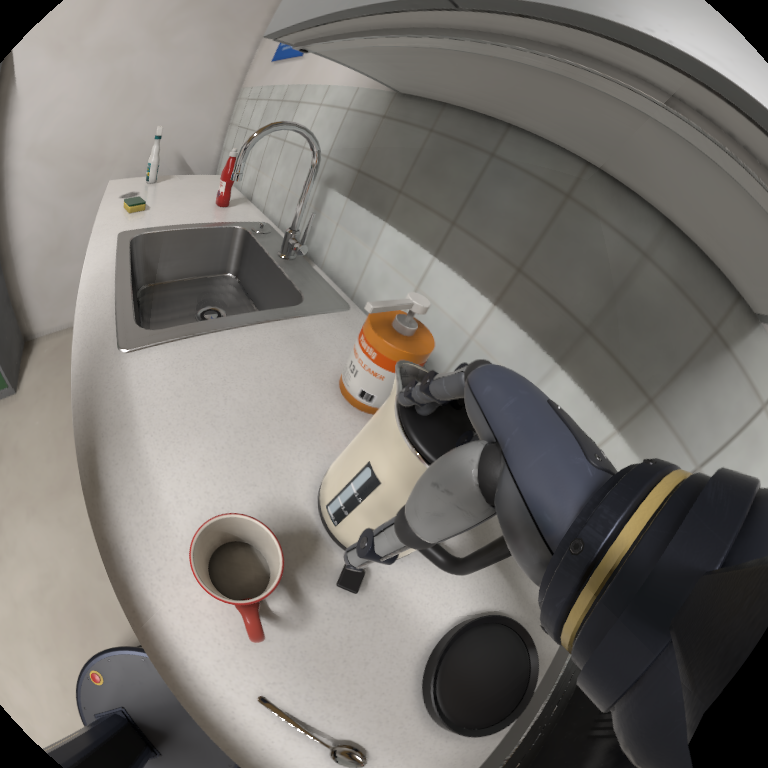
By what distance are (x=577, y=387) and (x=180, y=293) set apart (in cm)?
100.4

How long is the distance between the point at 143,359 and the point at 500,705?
708 millimetres

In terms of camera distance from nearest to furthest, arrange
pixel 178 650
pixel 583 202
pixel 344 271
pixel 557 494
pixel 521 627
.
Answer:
pixel 557 494 → pixel 178 650 → pixel 521 627 → pixel 583 202 → pixel 344 271

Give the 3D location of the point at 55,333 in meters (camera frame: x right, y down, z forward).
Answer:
(-2.045, -0.314, 1.048)

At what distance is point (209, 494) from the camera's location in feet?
0.98

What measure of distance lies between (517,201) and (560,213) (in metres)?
0.07

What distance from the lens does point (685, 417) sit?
284mm

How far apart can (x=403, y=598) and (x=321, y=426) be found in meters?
0.27

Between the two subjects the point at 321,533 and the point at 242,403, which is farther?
the point at 242,403

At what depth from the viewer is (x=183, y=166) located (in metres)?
1.06

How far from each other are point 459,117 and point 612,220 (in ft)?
1.09

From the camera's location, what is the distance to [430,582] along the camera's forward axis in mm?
329

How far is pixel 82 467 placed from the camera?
0.742 ft

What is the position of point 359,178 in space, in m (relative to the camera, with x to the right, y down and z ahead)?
(-0.058, -0.483, 0.594)

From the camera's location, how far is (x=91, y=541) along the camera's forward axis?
0.65 metres

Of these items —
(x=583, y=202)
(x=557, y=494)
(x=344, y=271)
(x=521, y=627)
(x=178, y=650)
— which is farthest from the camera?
(x=344, y=271)

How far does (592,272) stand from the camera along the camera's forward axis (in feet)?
1.14

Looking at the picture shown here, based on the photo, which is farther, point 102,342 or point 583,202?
point 102,342

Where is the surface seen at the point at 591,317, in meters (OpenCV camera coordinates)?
(0.309, -0.099, 0.368)

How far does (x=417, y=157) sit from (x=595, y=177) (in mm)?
343

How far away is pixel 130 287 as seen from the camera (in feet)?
1.44

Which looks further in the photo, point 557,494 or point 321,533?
point 321,533

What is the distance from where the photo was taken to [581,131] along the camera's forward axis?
210 millimetres
